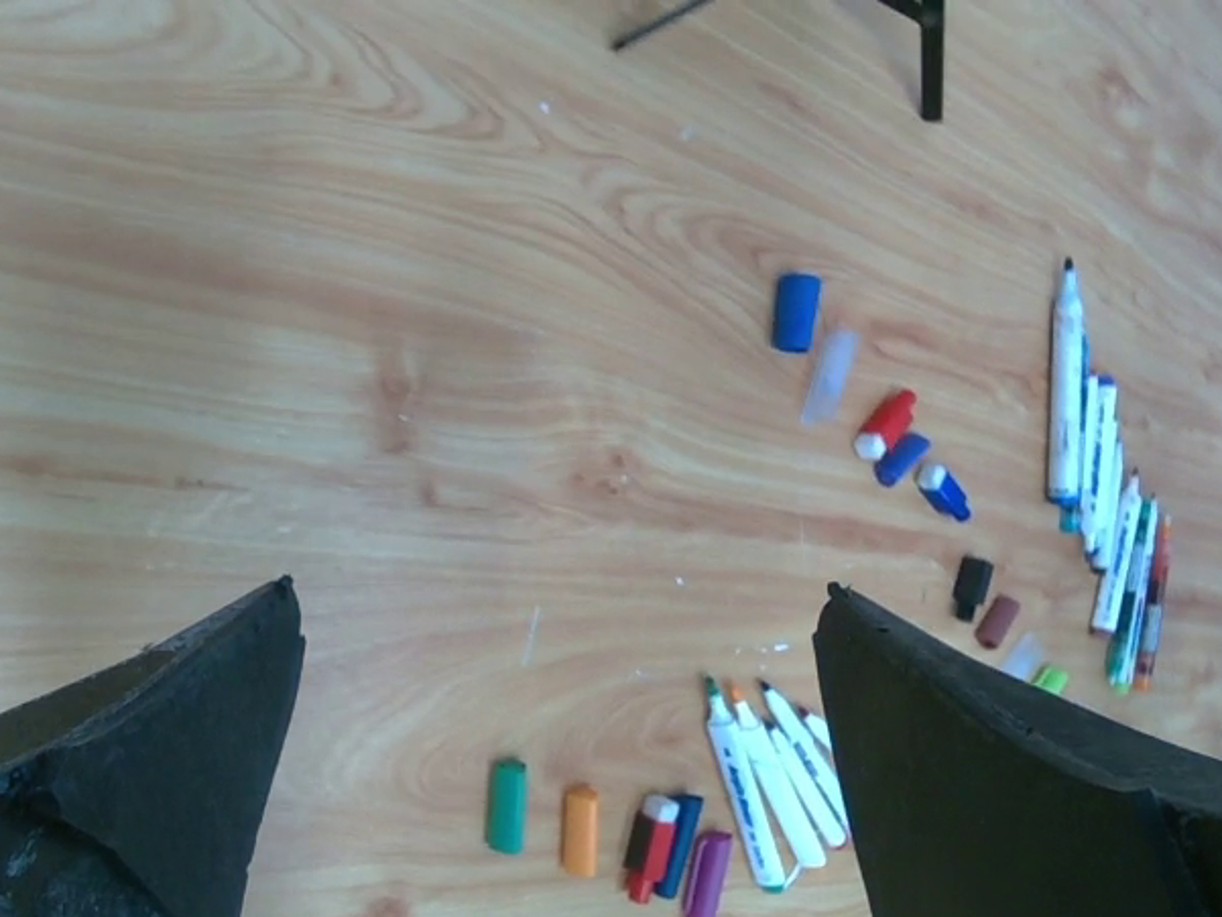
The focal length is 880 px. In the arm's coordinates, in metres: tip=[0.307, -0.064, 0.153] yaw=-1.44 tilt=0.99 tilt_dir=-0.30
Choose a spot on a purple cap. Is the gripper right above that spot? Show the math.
Purple cap: pixel (712, 852)
Spot straight below the gripper: (308, 537)
Error right in the image ≈ 0.172 m
Error up in the image ≈ -0.138 m
Image right, in the arm's axes = (cos(yaw), sin(yaw)) = (cos(-1.44), sin(-1.44)) = (0.130, -0.991)
Image up, in the arm's axes = (-sin(yaw), cos(yaw)) = (0.991, 0.130)
Move = error right × image right + error up × image up = 0.172 × (0.130, -0.991) + (-0.138) × (0.991, 0.130) = (-0.114, -0.188) m
Goal = tip + move = (0.307, -0.064) + (-0.114, -0.188) = (0.193, -0.252) m
Length of the move = √((-0.114)² + (-0.188)²) = 0.220 m
Lined up (within 0.02 m)? 0.220 ≥ 0.02, so no
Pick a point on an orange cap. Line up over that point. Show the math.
Orange cap: pixel (580, 798)
Spot straight below the gripper: (308, 537)
Error right in the image ≈ 0.102 m
Error up in the image ≈ -0.100 m
Image right, in the arm's axes = (cos(yaw), sin(yaw)) = (cos(-1.44), sin(-1.44)) = (0.130, -0.991)
Image up, in the arm's axes = (-sin(yaw), cos(yaw)) = (0.991, 0.130)
Move = error right × image right + error up × image up = 0.102 × (0.130, -0.991) + (-0.100) × (0.991, 0.130) = (-0.086, -0.114) m
Goal = tip + move = (0.307, -0.064) + (-0.086, -0.114) = (0.221, -0.178) m
Length of the move = √((-0.086)² + (-0.114)²) = 0.143 m
Lined up before the move (within 0.02 m)? 0.143 ≥ 0.02, so no
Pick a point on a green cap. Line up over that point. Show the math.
Green cap: pixel (507, 791)
Spot straight below the gripper: (308, 537)
Error right in the image ≈ 0.071 m
Error up in the image ≈ -0.092 m
Image right, in the arm's axes = (cos(yaw), sin(yaw)) = (cos(-1.44), sin(-1.44)) = (0.130, -0.991)
Image up, in the arm's axes = (-sin(yaw), cos(yaw)) = (0.991, 0.130)
Move = error right × image right + error up × image up = 0.071 × (0.130, -0.991) + (-0.092) × (0.991, 0.130) = (-0.082, -0.082) m
Goal = tip + move = (0.307, -0.064) + (-0.082, -0.082) = (0.225, -0.146) m
Length of the move = √((-0.082)² + (-0.082)²) = 0.116 m
Lined up before the move (within 0.02 m)? 0.116 ≥ 0.02, so no
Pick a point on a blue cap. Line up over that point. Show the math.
Blue cap: pixel (802, 285)
Spot straight below the gripper: (308, 537)
Error right in the image ≈ 0.200 m
Error up in the image ≈ 0.101 m
Image right, in the arm's axes = (cos(yaw), sin(yaw)) = (cos(-1.44), sin(-1.44)) = (0.130, -0.991)
Image up, in the arm's axes = (-sin(yaw), cos(yaw)) = (0.991, 0.130)
Move = error right × image right + error up × image up = 0.200 × (0.130, -0.991) + 0.101 × (0.991, 0.130) = (0.126, -0.185) m
Goal = tip + move = (0.307, -0.064) + (0.126, -0.185) = (0.433, -0.249) m
Length of the move = √(0.126² + (-0.185)²) = 0.224 m
Lined up before the move (within 0.02 m)? 0.224 ≥ 0.02, so no
